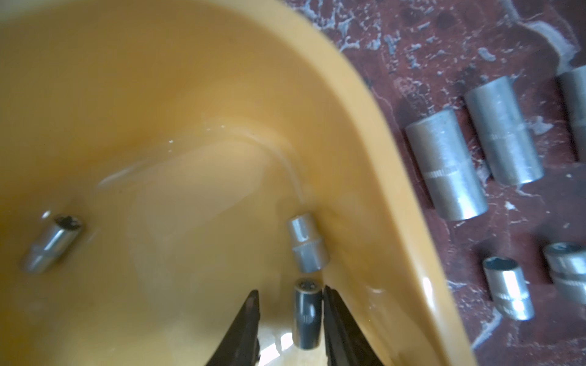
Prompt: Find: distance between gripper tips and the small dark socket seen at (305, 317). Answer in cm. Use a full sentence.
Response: Measured at the fingertips, my distance to the small dark socket seen at (305, 317) is 1.0 cm.

